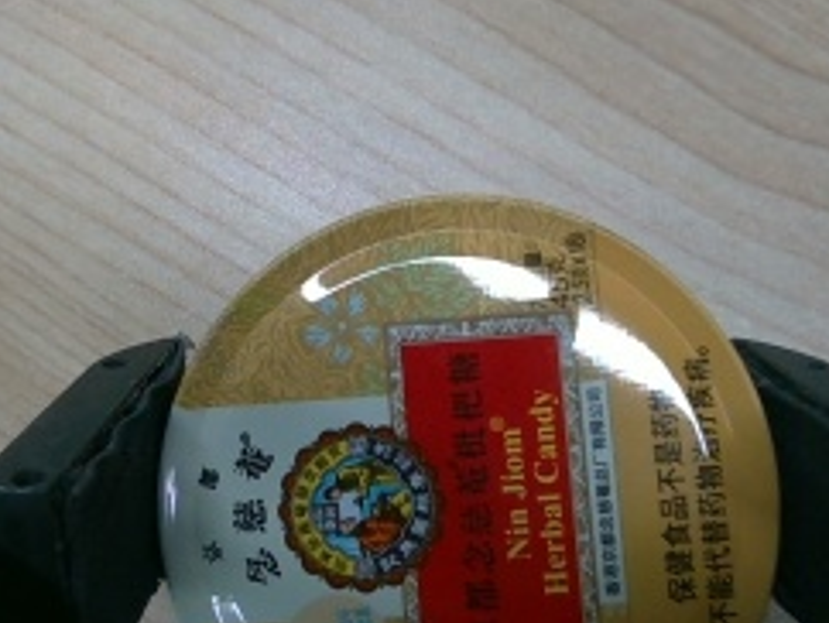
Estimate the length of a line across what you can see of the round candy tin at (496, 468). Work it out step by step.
Real size ≈ 6.0 cm
Edges: (166, 468), (772, 468)
Size in the image = 772 - 166 = 606 px
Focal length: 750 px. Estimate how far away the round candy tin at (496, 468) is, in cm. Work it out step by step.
Depth = focal length * real size / size in the image = 750 * 6.0 / 606 = 7.4 cm
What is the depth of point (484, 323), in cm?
7.4
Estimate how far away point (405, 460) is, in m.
0.07
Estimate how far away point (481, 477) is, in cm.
7.2
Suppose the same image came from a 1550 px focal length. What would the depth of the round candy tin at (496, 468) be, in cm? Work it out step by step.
Depth = focal length * real size / size in the image = 1550 * 6.0 / 606 = 15.3 cm
